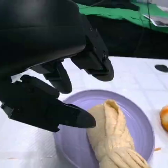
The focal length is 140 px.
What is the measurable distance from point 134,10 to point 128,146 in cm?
97.2

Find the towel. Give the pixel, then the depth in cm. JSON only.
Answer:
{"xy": [116, 138], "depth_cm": 19.3}

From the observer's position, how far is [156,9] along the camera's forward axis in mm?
1143

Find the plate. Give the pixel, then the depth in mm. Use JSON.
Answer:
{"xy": [142, 122], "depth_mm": 295}

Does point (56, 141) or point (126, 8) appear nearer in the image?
point (56, 141)

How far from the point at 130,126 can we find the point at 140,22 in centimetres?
64.1

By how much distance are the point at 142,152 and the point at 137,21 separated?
69.2 cm

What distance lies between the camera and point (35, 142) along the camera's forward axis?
0.843 ft

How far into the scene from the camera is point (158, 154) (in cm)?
25.5

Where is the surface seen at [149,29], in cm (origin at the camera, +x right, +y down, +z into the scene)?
(35.5, -30.1, 74.0)

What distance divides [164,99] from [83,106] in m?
0.235

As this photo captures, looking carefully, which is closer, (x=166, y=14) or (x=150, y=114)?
(x=150, y=114)

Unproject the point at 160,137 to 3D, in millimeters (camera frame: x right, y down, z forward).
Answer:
(163, 114, 284)

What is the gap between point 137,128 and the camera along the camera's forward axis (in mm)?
290

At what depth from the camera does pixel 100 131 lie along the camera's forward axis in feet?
0.717

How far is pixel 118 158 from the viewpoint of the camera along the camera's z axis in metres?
0.169

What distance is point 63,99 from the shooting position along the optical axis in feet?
1.161

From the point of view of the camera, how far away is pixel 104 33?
76.1 centimetres

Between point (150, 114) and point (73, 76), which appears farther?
point (73, 76)
